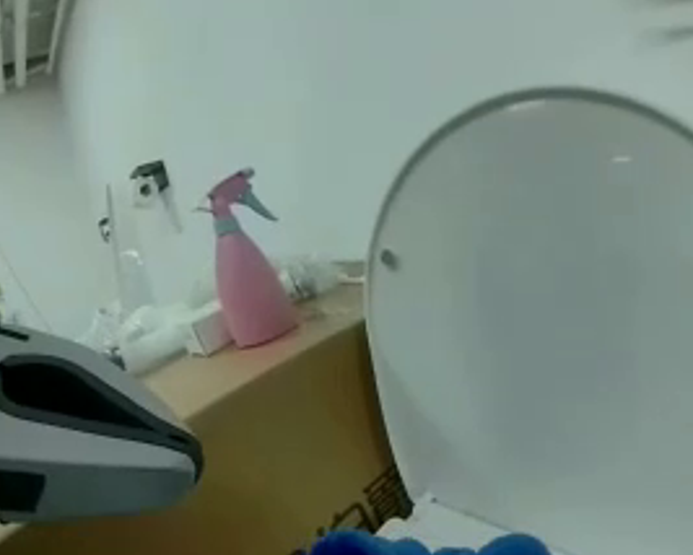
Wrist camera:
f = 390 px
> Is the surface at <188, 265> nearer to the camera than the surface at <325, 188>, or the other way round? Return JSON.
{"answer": "surface at <325, 188>"}
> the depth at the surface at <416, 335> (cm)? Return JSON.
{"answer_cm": 36.2}
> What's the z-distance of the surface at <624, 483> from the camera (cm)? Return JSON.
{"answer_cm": 21.1}
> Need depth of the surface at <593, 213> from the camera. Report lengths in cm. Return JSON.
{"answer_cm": 21.6}
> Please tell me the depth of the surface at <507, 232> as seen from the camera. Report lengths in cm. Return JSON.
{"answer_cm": 26.9}
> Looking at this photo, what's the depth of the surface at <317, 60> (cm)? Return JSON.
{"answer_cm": 77.2}
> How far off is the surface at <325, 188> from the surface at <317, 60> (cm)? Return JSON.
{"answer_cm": 24.7}
